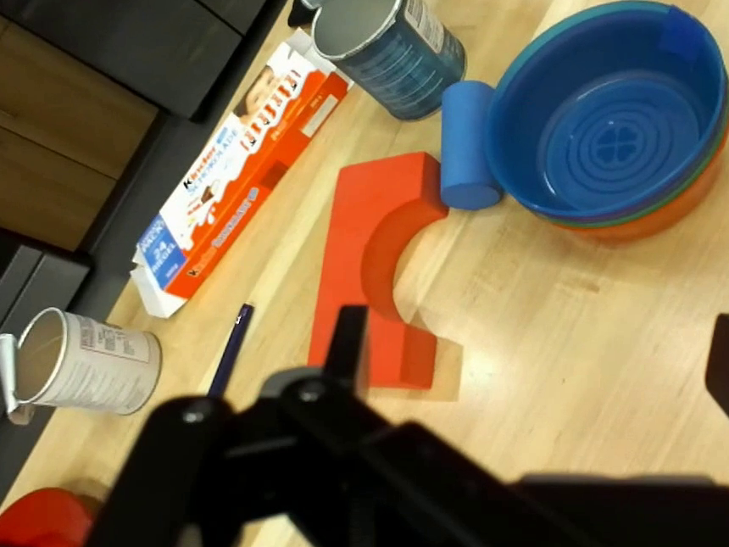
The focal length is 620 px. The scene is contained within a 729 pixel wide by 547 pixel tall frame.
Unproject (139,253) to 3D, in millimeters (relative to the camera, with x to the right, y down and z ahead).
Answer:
(-220, -20, 641)

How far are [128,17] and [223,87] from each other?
506 mm

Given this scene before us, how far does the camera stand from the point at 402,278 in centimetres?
43.8

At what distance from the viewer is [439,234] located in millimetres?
433

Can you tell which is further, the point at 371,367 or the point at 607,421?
the point at 371,367

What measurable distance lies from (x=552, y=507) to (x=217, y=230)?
1.705ft

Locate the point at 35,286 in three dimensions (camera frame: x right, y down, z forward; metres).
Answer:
(-1.354, 0.051, 2.738)

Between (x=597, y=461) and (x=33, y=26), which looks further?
(x=33, y=26)

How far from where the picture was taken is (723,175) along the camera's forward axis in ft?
1.043

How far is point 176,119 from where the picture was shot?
2946 mm

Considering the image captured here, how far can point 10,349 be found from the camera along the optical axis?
560 millimetres

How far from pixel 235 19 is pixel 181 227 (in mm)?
2256

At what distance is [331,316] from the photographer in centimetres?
42.6

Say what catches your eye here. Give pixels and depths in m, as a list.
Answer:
- red arch-shaped block (350, 237): 0.440 m
- round red plate (37, 522): 0.611 m
- blue-grey metal can (411, 63): 0.415 m

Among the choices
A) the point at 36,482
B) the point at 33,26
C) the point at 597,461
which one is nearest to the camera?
the point at 597,461

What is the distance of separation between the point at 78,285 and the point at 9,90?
84.9 centimetres

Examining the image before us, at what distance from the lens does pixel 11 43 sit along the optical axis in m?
2.332

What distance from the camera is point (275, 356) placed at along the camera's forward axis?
0.513m
